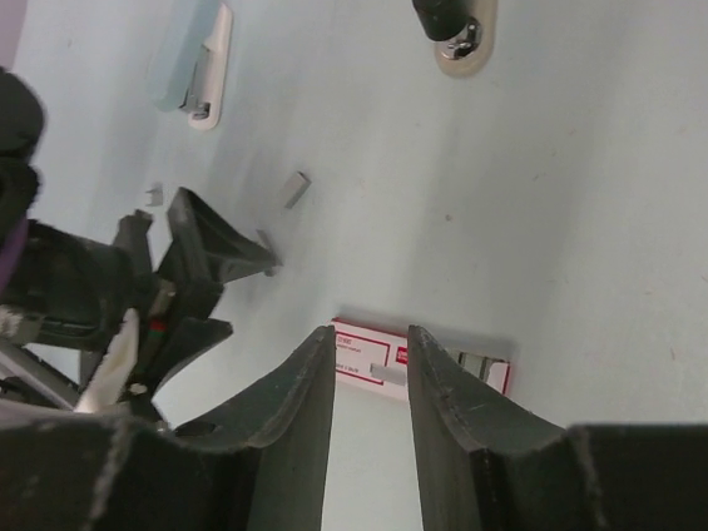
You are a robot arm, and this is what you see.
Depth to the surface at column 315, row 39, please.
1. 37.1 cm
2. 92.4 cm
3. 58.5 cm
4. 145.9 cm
1. 37.1 cm
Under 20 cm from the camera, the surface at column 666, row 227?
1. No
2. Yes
1. No
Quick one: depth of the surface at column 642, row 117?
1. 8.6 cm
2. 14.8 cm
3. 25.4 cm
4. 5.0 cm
3. 25.4 cm
